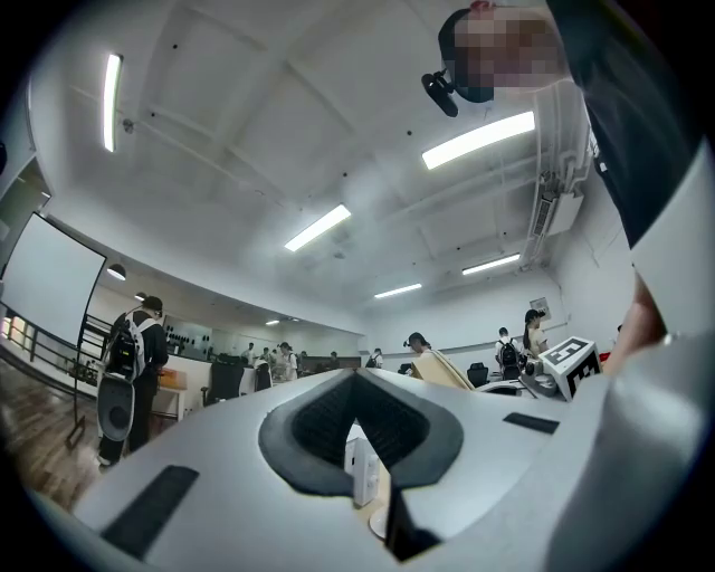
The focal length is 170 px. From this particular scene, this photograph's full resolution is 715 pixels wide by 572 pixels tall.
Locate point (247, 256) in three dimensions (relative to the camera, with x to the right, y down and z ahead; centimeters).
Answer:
(-227.7, -63.8, 317.6)

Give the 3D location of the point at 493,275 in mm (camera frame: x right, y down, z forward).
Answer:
(3876, -317, 3990)

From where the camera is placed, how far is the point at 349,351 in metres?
5.618

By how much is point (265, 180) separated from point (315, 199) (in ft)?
2.992

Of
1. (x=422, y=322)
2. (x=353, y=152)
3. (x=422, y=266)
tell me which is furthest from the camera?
(x=422, y=322)

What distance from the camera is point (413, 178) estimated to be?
2288 mm

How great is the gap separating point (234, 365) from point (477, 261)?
5.770m

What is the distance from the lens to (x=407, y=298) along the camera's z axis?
5.430 metres

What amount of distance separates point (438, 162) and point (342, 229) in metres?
2.256

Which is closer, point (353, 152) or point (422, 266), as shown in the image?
point (353, 152)

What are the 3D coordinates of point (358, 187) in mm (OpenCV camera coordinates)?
(38, -1613, 2500)

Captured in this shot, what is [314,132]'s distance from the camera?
5.705 ft

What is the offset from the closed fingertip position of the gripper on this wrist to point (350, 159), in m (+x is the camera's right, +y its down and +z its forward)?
(-0.086, -1.891, 1.982)

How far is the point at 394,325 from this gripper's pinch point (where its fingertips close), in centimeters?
553.8

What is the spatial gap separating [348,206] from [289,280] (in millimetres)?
2251

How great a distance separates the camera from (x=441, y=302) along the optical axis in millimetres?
4767

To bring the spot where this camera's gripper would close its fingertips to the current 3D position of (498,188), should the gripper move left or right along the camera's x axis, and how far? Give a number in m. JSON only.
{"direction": "right", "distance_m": 2.337}

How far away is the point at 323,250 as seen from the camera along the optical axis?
12.698 ft

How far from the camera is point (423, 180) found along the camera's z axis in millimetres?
2297

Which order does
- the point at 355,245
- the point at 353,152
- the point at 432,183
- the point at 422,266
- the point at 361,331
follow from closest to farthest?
1. the point at 353,152
2. the point at 432,183
3. the point at 355,245
4. the point at 422,266
5. the point at 361,331

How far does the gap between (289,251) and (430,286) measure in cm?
402.2

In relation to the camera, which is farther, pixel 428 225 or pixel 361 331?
pixel 361 331

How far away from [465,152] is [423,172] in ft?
3.553

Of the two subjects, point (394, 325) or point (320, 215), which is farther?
point (394, 325)

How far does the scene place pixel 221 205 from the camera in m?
2.595

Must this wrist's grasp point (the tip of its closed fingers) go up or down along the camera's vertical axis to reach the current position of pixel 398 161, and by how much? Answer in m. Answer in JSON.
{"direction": "up", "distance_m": 1.869}

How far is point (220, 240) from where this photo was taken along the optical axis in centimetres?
273.7
